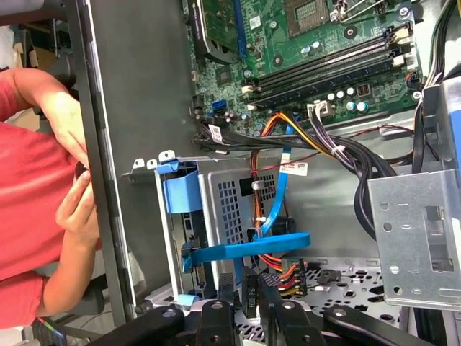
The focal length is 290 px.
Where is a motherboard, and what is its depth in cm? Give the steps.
Location: (266, 57)
Edges: (192, 68), (419, 68)
Size in the image = 419 - 192 = 227 px
Actual size ≈ 25.3 cm
Distance = focal length × actual size / size in the image = 290 × 25.3 / 227 = 32.3 cm
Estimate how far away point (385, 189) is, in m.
0.132
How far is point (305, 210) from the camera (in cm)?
32.5
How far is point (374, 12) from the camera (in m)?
0.254
